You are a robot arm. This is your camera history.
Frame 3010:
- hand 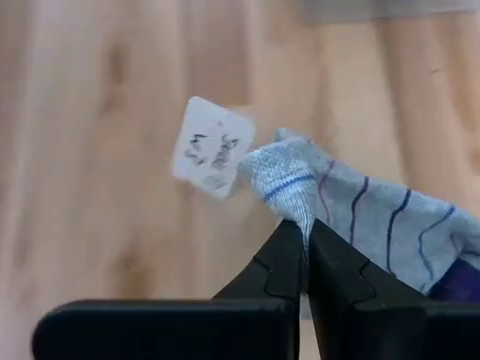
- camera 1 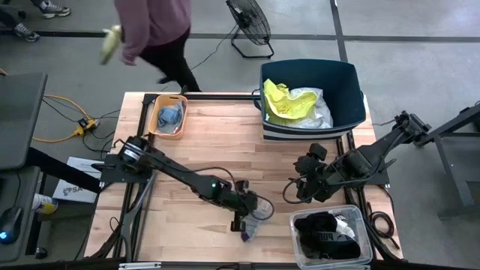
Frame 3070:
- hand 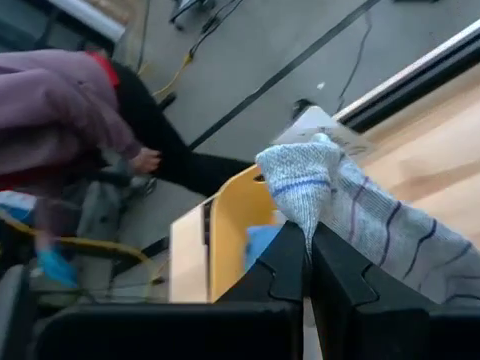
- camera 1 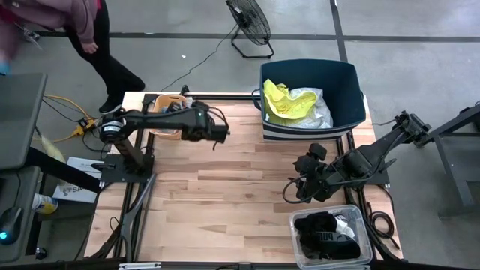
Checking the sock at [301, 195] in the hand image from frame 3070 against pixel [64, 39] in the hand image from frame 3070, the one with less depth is the sock at [301, 195] in the hand image from frame 3070.
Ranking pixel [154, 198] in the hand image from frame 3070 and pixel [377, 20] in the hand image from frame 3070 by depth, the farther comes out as pixel [154, 198] in the hand image from frame 3070.
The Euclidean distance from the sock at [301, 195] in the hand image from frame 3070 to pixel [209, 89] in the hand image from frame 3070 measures 253.4 cm.
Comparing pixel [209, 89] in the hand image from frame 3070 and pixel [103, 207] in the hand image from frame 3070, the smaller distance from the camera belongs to pixel [209, 89] in the hand image from frame 3070.
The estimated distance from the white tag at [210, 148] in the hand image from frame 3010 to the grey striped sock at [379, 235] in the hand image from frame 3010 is 10.8 cm.
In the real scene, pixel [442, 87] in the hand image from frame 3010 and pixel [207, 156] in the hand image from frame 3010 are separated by 17.3 cm, point to point.
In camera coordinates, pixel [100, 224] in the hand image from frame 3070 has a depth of 302.3 cm.
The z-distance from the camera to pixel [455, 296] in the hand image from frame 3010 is 13.6 cm.
